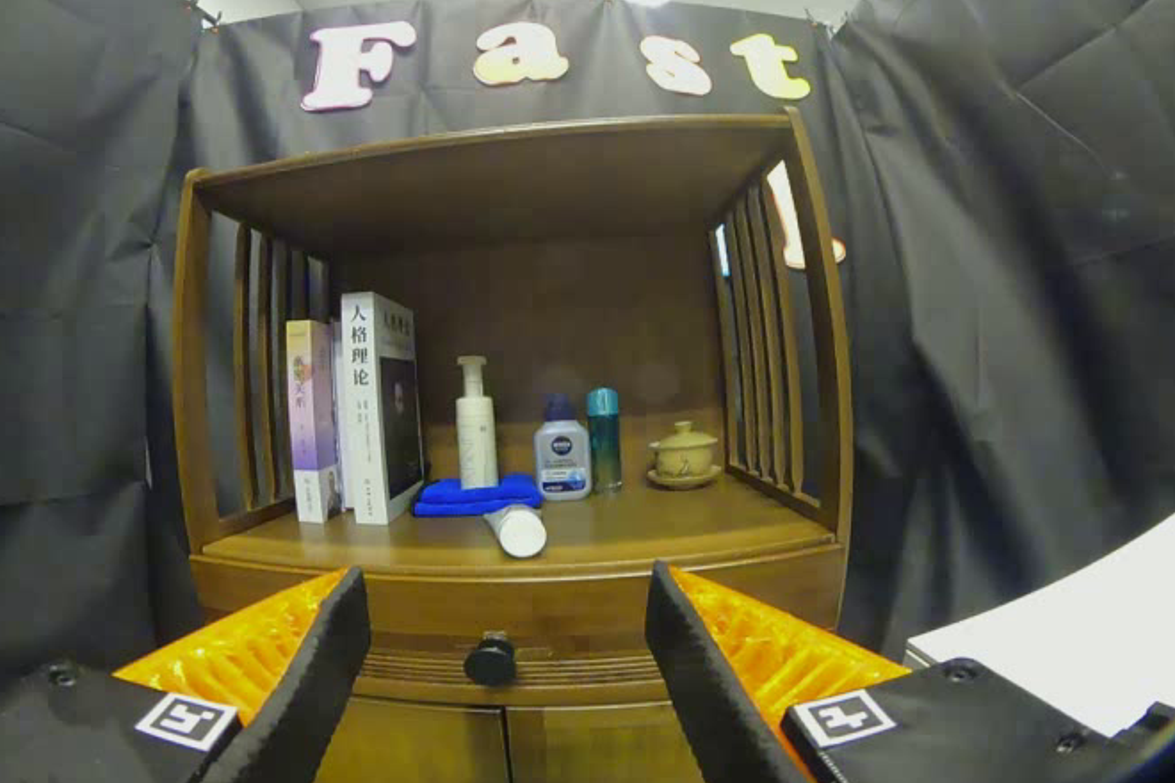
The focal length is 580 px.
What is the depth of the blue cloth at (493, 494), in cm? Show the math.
Actual size ≈ 13.3 cm
Opposite edges: (416, 500), (540, 491)
Size in pixels = √((540 - 416)² + (500 - 491)²) = 124 px
Depth = focal length × actual size / size in pixels = 580 × 13.3 / 124 = 62.2 cm
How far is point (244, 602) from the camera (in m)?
0.400
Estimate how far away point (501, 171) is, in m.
0.533
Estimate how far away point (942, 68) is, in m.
1.047
